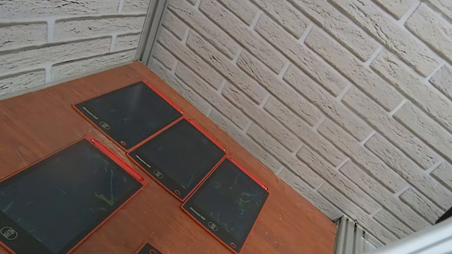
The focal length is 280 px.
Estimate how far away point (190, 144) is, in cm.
65.3
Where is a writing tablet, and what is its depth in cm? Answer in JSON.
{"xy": [40, 212], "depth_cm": 40.3}
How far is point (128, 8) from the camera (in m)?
0.642
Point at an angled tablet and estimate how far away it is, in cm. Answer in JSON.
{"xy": [131, 112], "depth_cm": 62.2}
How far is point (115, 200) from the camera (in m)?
0.472
